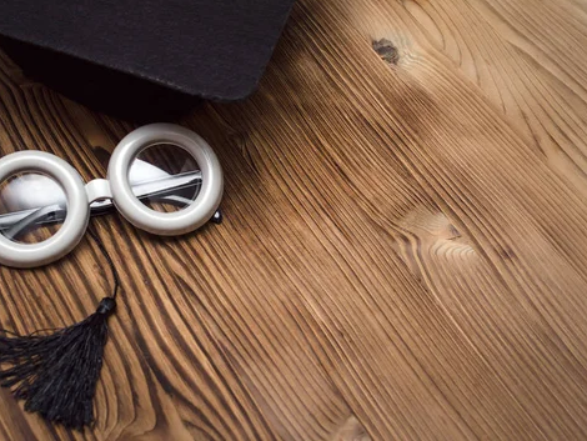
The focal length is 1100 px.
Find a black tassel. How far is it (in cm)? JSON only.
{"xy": [55, 367], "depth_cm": 59.6}
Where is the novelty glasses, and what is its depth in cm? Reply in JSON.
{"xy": [65, 204], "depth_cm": 61.8}
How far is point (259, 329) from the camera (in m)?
0.621
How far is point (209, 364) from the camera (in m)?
0.612
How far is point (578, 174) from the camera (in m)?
0.677
